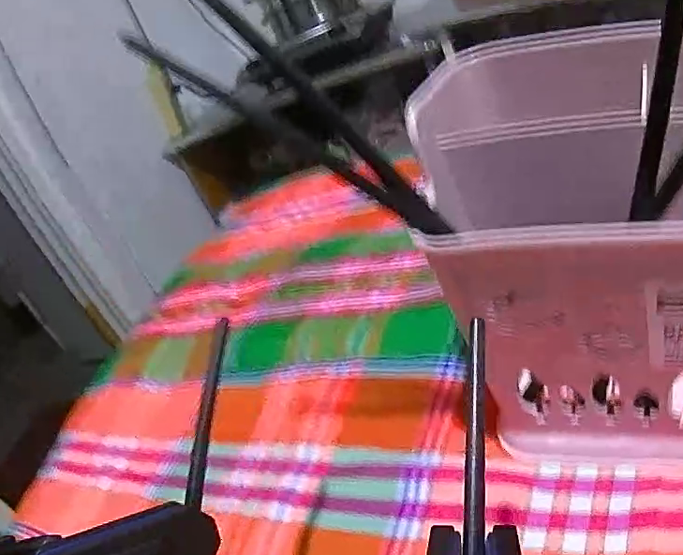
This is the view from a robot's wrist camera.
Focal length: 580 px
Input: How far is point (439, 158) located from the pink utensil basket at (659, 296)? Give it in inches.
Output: 3.4 inches.
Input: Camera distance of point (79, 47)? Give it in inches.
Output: 47.6 inches.
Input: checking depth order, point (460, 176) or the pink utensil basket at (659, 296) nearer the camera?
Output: The pink utensil basket at (659, 296).
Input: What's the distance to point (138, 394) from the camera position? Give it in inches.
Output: 15.9 inches.
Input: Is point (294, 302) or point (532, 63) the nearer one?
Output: Point (532, 63).
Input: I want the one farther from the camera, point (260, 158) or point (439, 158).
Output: Point (260, 158).
